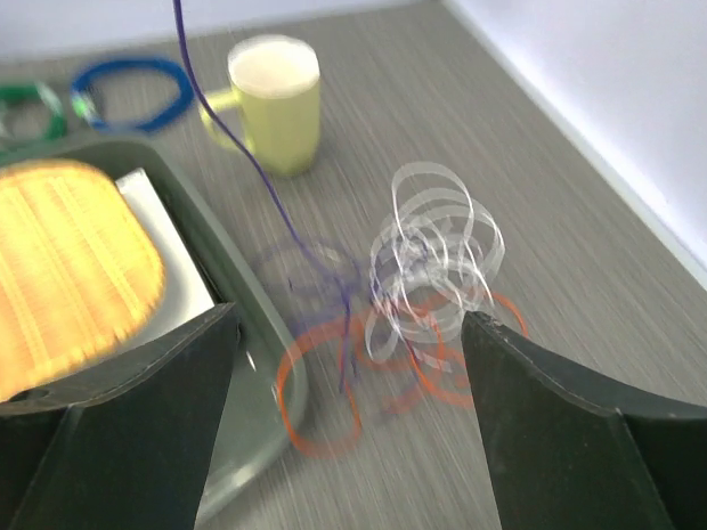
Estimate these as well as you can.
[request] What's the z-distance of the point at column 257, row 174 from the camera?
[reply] Roughly 48.5 cm.
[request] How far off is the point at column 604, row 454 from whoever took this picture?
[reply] Roughly 6.6 cm.
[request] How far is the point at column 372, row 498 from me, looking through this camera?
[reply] Roughly 31.4 cm.
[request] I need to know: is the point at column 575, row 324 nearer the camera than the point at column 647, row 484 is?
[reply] No.
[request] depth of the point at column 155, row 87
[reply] Roughly 56.1 cm.
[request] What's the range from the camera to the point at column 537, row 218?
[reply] Roughly 46.6 cm.
